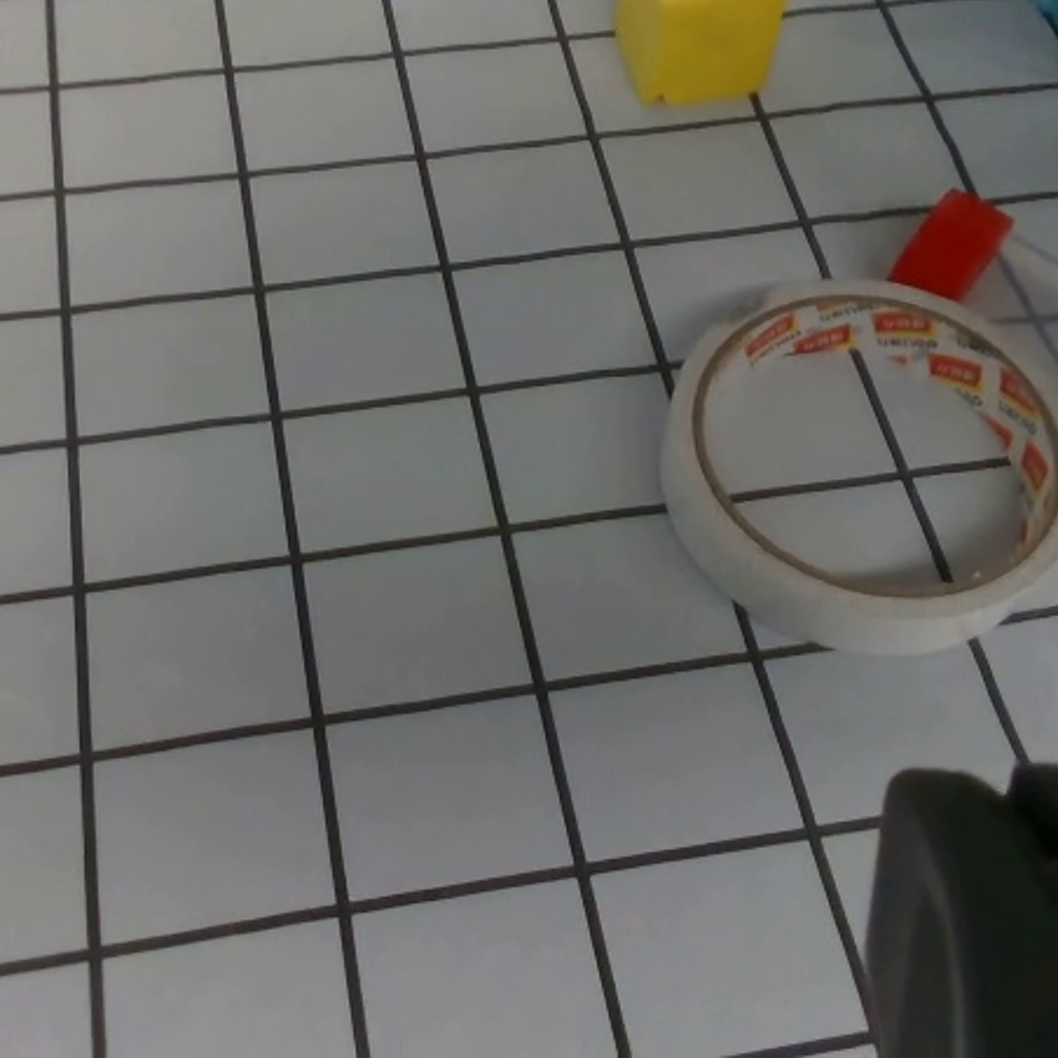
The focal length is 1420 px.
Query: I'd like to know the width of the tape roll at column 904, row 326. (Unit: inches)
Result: Approximately 3.8 in.
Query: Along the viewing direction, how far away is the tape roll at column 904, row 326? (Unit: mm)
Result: It's roughly 364 mm from the lens.
